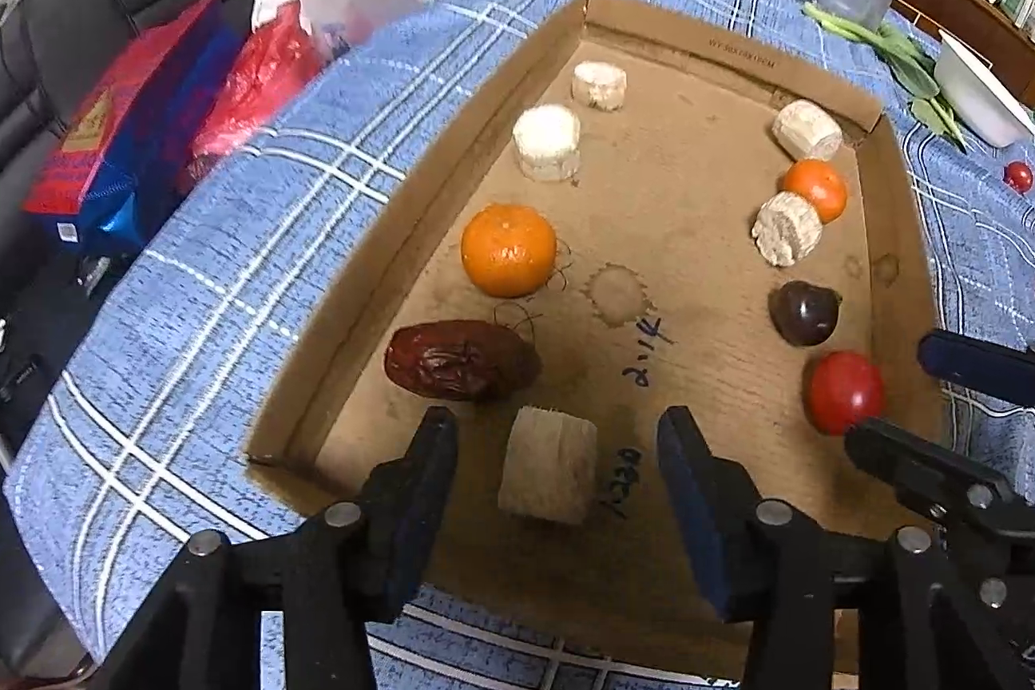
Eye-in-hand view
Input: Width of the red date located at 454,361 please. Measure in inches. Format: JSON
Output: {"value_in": 1.0}
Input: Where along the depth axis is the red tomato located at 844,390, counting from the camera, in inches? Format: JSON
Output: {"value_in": 5.9}
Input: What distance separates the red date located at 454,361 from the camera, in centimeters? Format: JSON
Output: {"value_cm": 14.0}
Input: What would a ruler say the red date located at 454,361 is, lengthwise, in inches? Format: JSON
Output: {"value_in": 2.0}
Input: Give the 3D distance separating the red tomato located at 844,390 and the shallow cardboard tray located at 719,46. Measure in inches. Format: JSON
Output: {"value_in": 8.4}
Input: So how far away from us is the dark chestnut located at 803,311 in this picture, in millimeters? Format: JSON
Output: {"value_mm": 171}
